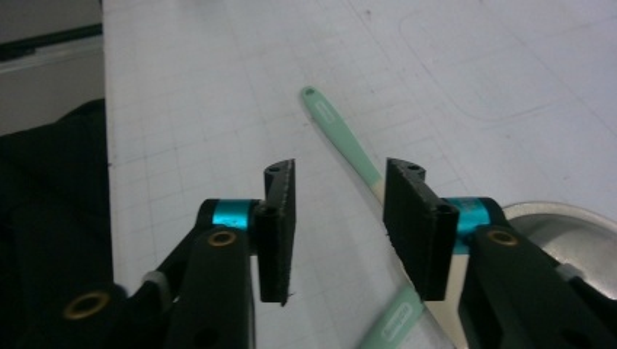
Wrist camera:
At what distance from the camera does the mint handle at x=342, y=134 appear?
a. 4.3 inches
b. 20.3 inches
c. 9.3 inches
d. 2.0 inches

c. 9.3 inches

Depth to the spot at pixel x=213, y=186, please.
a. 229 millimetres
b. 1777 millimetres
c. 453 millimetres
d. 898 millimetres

a. 229 millimetres

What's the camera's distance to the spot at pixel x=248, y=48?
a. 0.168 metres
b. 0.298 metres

b. 0.298 metres

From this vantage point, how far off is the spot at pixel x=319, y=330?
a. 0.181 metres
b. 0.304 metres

a. 0.181 metres

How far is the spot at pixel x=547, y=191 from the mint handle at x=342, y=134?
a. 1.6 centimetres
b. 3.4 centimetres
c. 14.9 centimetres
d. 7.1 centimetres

c. 14.9 centimetres

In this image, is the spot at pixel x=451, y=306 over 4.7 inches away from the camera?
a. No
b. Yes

b. Yes

